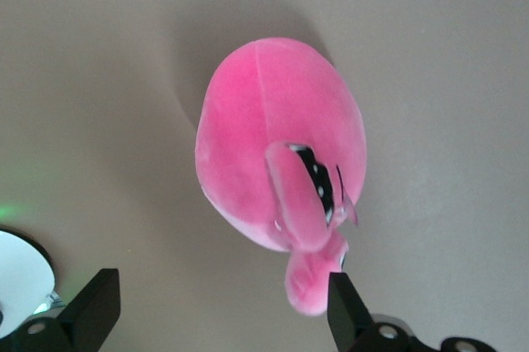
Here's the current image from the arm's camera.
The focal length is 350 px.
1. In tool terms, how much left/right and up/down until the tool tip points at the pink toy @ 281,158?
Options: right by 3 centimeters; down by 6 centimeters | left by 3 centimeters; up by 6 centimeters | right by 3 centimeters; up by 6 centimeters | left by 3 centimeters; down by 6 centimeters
right by 3 centimeters; up by 6 centimeters
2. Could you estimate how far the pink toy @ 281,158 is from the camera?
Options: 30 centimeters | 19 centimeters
19 centimeters
